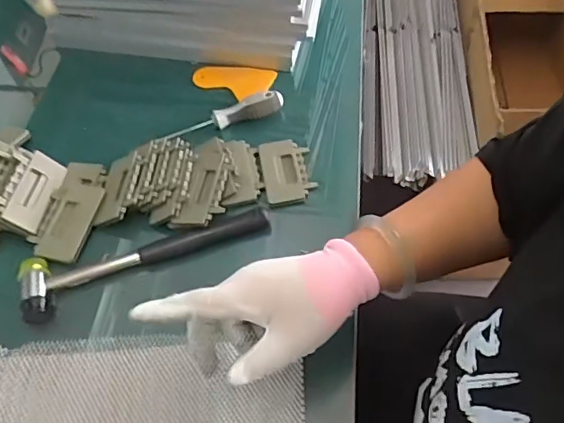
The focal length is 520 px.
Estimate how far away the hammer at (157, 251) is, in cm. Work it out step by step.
Edges: (20, 311), (262, 208)
Real size across the line of sight ~ 26.8 cm
Size in the image = sqrt((262 - 20)**2 + (311 - 208)**2) = 263 px
Distance = focal length * real size / size in the image = 520 * 26.8 / 263 = 53.0 cm
